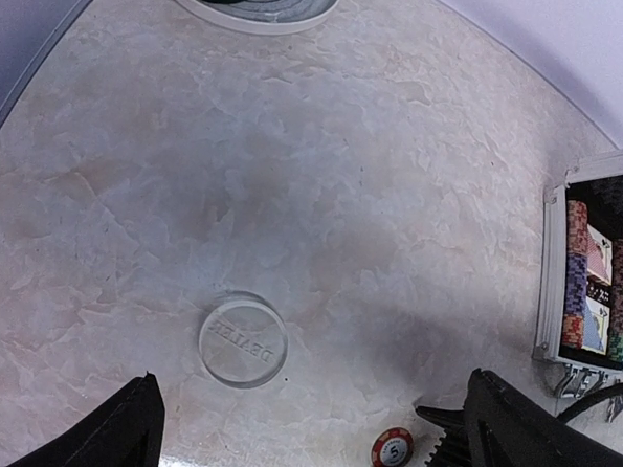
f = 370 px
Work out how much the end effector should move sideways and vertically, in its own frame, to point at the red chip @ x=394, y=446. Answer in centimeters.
7.0 centimeters to the right, 19.5 centimeters down
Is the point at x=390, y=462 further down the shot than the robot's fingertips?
yes
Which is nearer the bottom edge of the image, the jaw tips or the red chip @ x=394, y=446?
the red chip @ x=394, y=446
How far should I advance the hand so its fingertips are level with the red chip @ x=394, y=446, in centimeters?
around 8.6 centimeters
